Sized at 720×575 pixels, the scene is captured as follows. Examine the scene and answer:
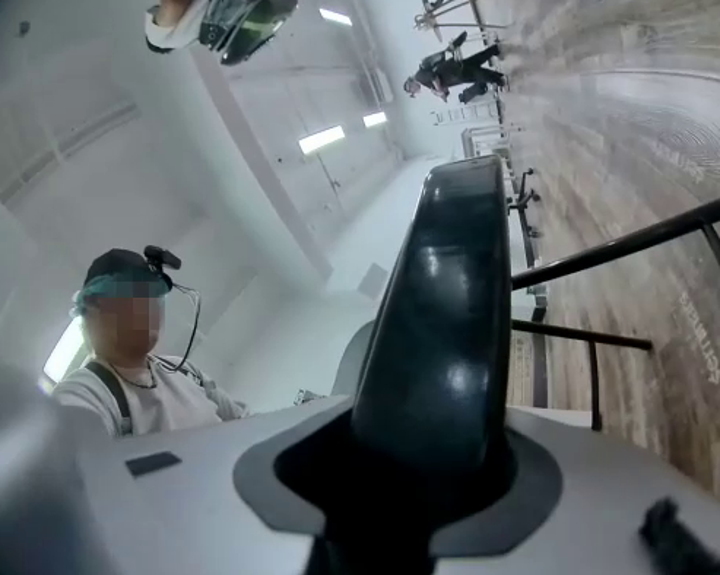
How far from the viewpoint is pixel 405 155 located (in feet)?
20.667

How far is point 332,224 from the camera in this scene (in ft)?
13.417

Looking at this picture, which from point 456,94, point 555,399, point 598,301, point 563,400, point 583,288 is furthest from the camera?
point 456,94

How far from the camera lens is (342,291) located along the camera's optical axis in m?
2.269

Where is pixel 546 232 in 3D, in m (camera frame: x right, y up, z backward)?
(1.400, 0.429, -1.287)

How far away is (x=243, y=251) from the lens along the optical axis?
9.050 ft

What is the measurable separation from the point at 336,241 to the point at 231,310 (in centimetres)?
196.5

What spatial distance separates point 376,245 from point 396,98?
5.133m

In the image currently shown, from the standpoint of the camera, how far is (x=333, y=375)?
1.810 metres

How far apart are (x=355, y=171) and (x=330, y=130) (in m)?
1.312

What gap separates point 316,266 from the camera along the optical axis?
7.987 feet

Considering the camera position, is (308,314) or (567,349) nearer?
(567,349)

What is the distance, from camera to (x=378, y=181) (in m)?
5.408

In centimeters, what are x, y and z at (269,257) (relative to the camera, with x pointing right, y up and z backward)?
(-109.3, 35.5, -261.8)

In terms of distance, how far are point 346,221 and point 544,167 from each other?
11.816ft

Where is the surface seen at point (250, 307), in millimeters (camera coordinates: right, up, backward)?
(-1453, -256, -2847)

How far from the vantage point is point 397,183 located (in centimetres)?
494.5

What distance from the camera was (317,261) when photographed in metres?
2.453

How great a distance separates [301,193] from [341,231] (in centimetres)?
96.9

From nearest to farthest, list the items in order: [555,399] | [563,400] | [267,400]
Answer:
[563,400] → [555,399] → [267,400]

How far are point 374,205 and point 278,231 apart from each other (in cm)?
271.8

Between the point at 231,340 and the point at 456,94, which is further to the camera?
the point at 456,94

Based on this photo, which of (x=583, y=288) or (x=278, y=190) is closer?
(x=583, y=288)
